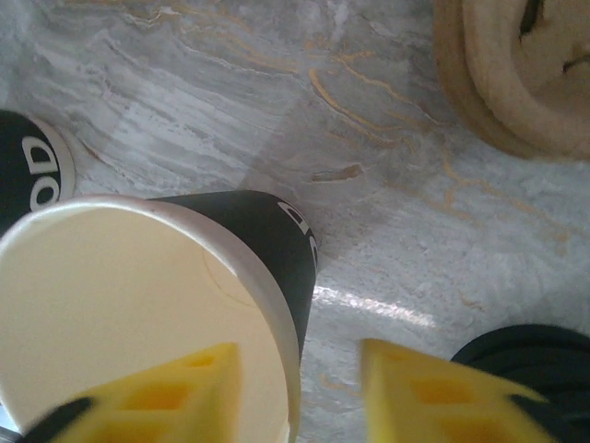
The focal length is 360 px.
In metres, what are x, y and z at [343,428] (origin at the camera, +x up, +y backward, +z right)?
(-0.119, -0.205, 0.027)

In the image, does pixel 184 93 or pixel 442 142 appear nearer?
pixel 442 142

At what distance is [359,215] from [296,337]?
100 mm

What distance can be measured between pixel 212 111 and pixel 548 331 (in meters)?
0.192

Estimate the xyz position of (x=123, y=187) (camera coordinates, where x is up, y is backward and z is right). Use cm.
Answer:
(1.9, -20.2, -9.7)

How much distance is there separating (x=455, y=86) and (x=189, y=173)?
13.6 centimetres

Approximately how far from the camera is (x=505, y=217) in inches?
6.40

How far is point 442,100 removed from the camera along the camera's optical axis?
0.158m

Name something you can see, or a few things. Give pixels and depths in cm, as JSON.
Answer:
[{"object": "black lid", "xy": [525, 351], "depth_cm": 15.5}]

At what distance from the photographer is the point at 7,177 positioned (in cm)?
16.4

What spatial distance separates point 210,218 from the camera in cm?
8.7

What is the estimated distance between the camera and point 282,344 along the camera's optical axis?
7.8 centimetres

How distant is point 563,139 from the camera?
8.6cm

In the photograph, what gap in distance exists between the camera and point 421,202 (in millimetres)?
169

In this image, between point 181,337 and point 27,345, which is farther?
point 181,337

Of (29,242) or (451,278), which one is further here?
(451,278)

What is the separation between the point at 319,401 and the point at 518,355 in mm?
107

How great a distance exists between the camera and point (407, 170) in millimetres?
167
